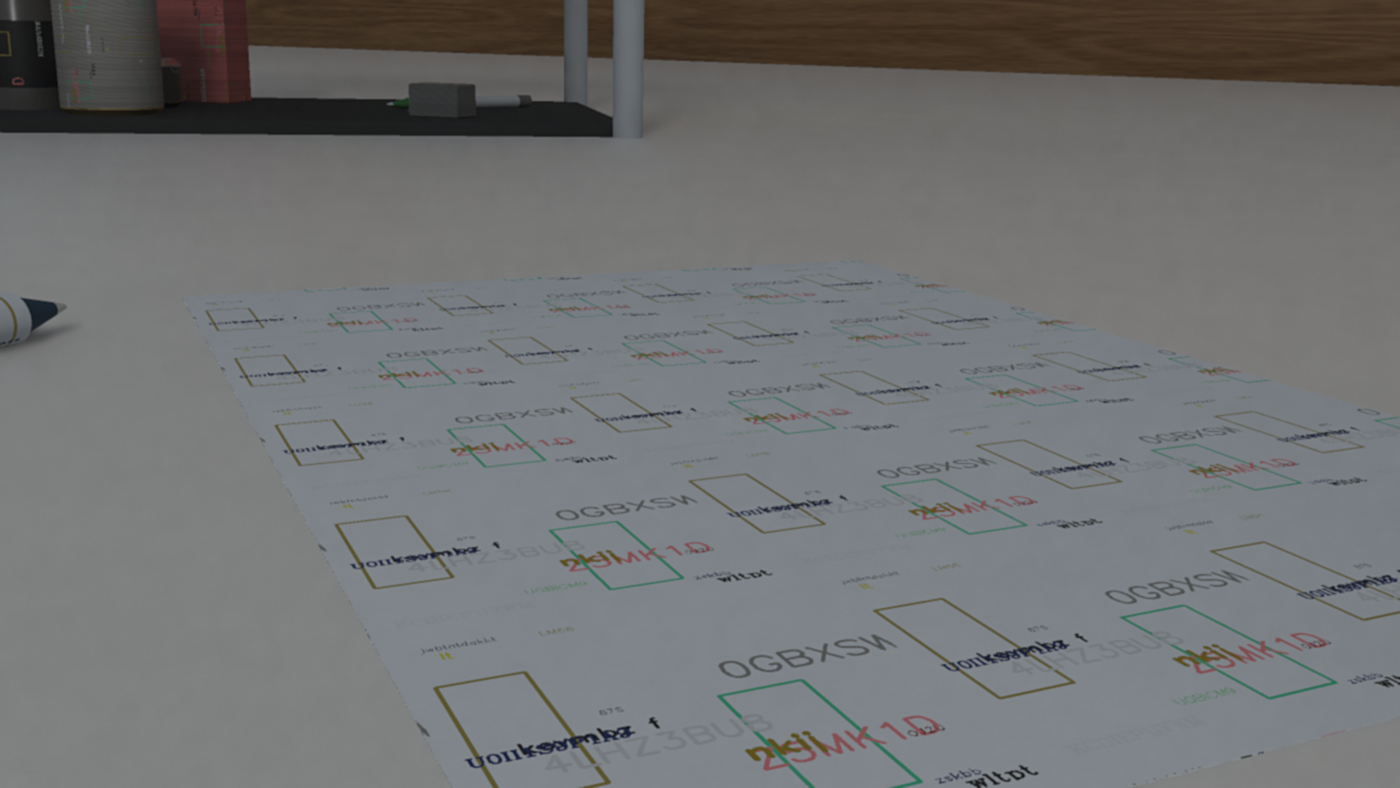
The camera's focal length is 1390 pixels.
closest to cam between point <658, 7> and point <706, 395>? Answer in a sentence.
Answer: I'd say point <706, 395>.
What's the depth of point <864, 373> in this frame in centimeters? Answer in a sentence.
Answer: The depth is 30.4cm.
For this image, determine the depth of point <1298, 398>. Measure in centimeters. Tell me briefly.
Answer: 29.1cm or so.
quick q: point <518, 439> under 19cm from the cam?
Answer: no
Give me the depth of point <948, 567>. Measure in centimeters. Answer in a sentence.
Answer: That's 19.4cm.
